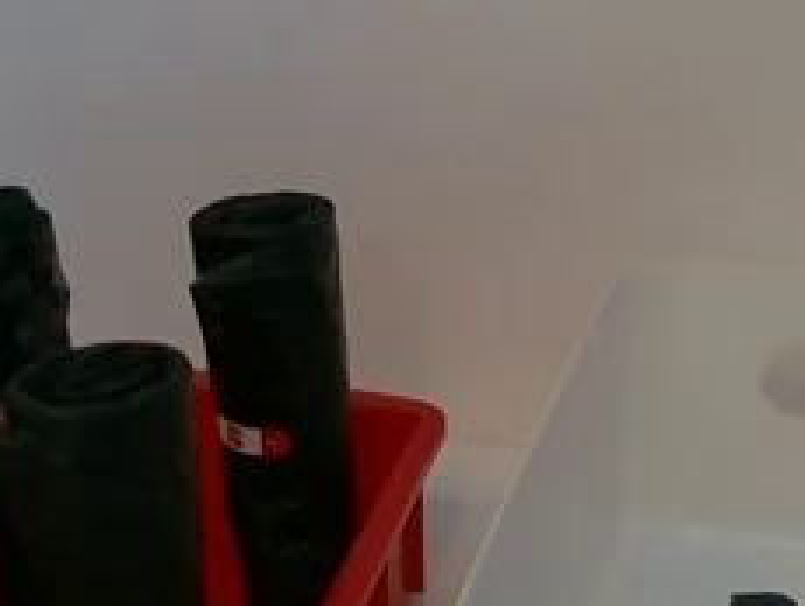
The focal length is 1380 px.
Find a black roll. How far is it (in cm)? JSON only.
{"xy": [267, 257], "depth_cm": 42.5}
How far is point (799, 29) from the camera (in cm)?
51.5
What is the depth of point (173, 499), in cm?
34.6
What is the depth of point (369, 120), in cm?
58.0
